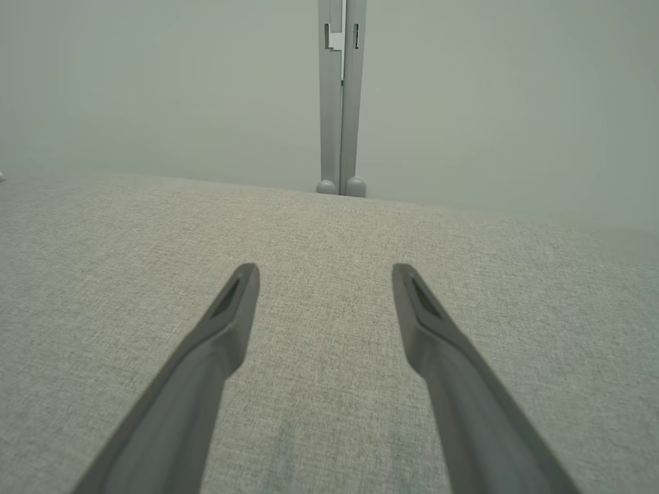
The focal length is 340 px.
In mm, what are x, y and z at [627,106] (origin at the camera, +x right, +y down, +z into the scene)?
(440, -207, 504)

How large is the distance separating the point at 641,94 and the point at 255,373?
0.653 m

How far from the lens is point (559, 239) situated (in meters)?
0.277

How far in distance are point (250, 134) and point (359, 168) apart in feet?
0.686

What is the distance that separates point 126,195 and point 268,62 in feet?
1.130

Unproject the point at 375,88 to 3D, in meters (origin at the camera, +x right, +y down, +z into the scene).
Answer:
(0.074, -0.256, 0.550)

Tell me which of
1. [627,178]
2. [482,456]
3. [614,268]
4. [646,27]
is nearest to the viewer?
[482,456]

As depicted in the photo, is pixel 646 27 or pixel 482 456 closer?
pixel 482 456

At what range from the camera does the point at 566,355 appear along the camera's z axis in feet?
0.596

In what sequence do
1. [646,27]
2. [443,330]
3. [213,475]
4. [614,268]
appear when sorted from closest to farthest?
[443,330], [213,475], [614,268], [646,27]

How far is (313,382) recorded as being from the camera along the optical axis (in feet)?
0.529

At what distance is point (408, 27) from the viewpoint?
495 mm

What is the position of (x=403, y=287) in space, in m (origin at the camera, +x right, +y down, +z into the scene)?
(0.020, 0.011, 0.095)

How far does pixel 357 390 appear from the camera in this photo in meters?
0.159

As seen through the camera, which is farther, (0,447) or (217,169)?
(217,169)

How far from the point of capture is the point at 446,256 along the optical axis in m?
0.250

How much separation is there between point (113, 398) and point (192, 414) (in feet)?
0.406

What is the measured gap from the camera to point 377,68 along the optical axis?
1.749 feet

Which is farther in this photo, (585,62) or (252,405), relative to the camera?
(585,62)

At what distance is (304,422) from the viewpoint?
14.6cm

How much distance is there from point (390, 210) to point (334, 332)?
162 mm

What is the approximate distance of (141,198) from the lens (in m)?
0.320

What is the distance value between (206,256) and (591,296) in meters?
0.256
